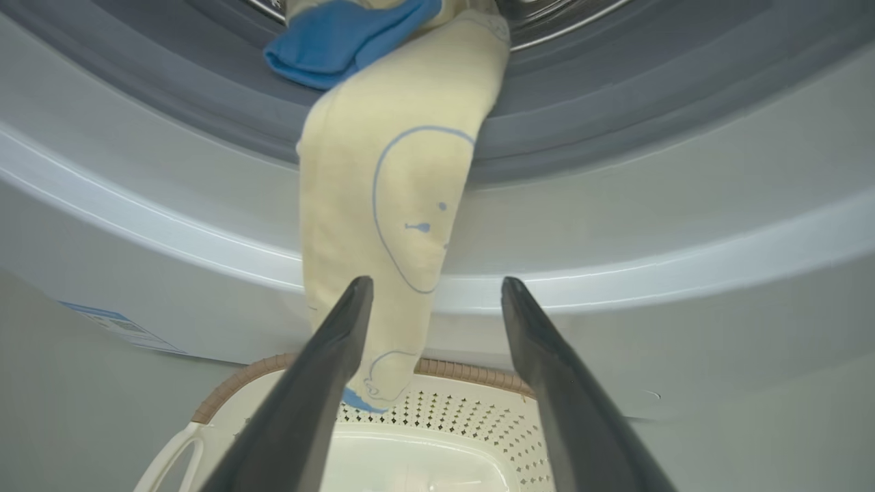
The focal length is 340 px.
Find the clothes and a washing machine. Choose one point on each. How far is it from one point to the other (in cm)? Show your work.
Clothes: pixel (383, 225), depth ≈ 13.2 cm
Washing machine: pixel (649, 225), depth ≈ 14.5 cm
Difference across the image ≈ 11.3 cm
Depth difference = 14.5 - 13.2 = 1.3 cm
Total distance = √(difference across the image² + depth difference²) = √(11.3² + 1.3²) = 11.4 cm
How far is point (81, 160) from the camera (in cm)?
14.3
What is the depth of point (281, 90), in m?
0.124
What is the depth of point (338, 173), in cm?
12.4
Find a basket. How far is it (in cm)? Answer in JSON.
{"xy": [472, 372], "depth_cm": 26.2}
